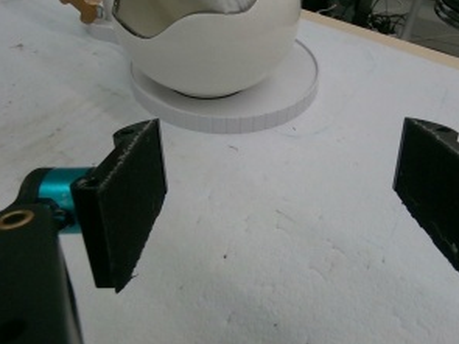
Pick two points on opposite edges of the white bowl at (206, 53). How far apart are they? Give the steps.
Physical size: about 11.9 cm
Edge pixels: (117, 35), (294, 35)
Size in pixels = 294 - 117 = 177 px
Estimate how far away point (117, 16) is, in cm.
22.1
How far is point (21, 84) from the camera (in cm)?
28.1
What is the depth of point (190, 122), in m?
0.251
